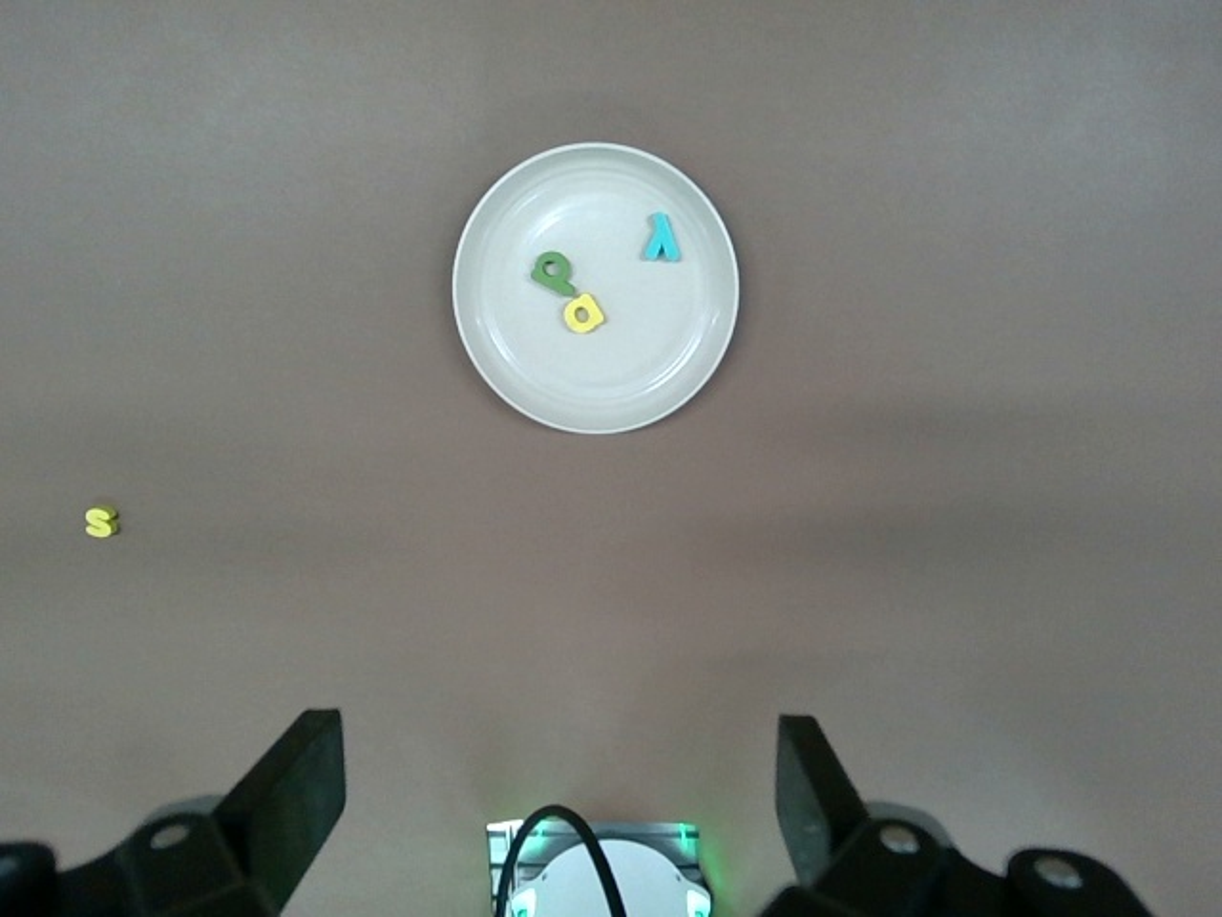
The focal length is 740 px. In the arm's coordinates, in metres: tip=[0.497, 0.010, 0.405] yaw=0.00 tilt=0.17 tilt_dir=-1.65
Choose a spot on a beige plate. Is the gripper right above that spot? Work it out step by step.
Beige plate: at (631, 373)
Spot straight below the gripper: (602, 391)
Error right in the image ≈ 0.021 m
Error up in the image ≈ 0.013 m
Image right, in the arm's axes = (cos(yaw), sin(yaw)) = (cos(0.00), sin(0.00)) = (1.000, 0.000)
Image up, in the arm's axes = (-sin(yaw), cos(yaw)) = (0.000, 1.000)
Move = error right × image right + error up × image up = 0.021 × (1.000, 0.000) + 0.013 × (0.000, 1.000) = (0.021, 0.013) m
New position = tip + move = (0.497, 0.010) + (0.021, 0.013) = (0.518, 0.023) m
Distance to move = √(0.021² + 0.013²) = 0.025 m
Lined up (within 0.02 m)? 0.025 ≥ 0.02, so no
